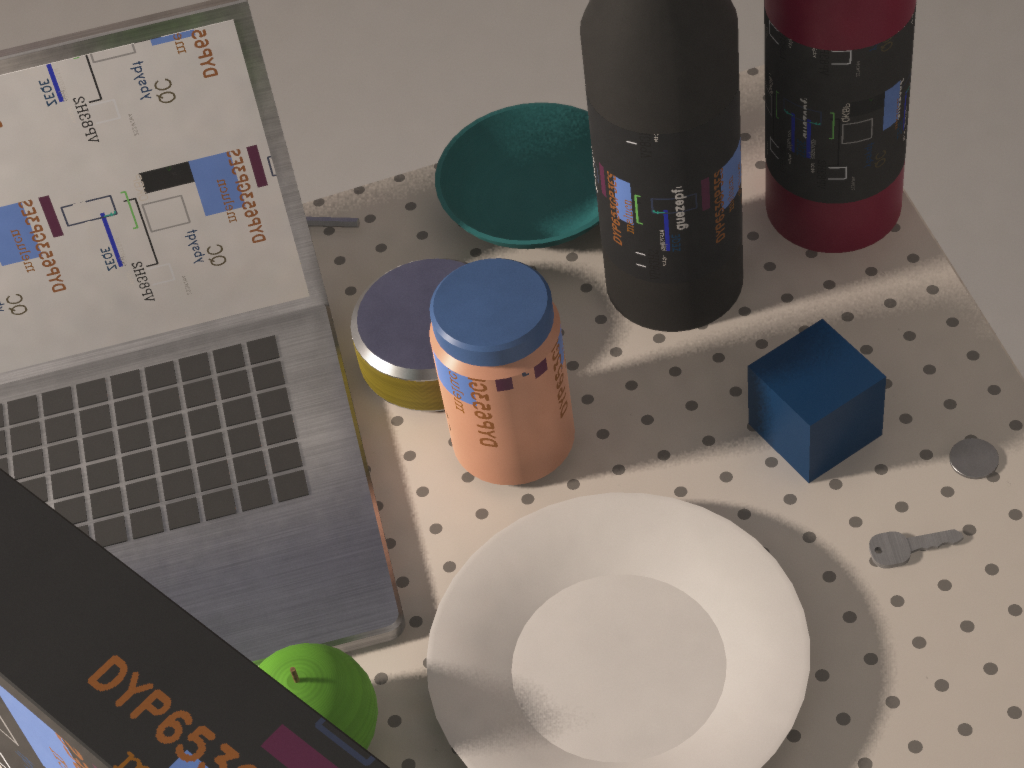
(1) If I'm looking through this camera, how far away is the cube at <816, 400> in inches? Leave out the unit.
Solution: 38.6
(2) Distance between the key at <904, 546> and the cube at <816, 400> please
Give it in inches. Leave out the unit.
Solution: 3.3
(3) Next, the distance between the jar at <502, 371> and the bowl at <521, 176>. Give it in inches. Leave out the unit.
Solution: 9.3
